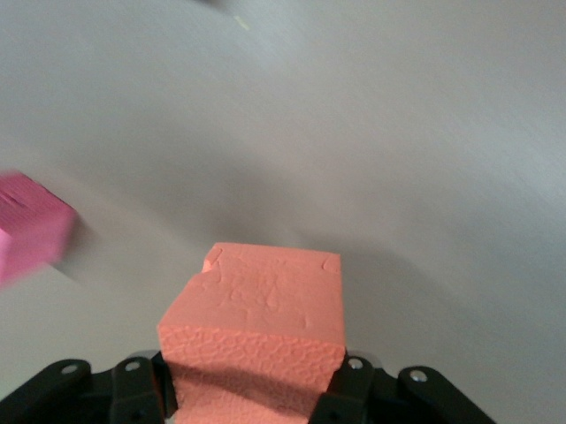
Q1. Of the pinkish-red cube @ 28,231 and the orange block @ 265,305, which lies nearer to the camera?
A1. the orange block

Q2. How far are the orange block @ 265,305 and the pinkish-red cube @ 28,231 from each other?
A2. 230 millimetres

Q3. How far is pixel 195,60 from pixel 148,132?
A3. 64 millimetres

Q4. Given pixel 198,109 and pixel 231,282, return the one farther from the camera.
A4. pixel 198,109

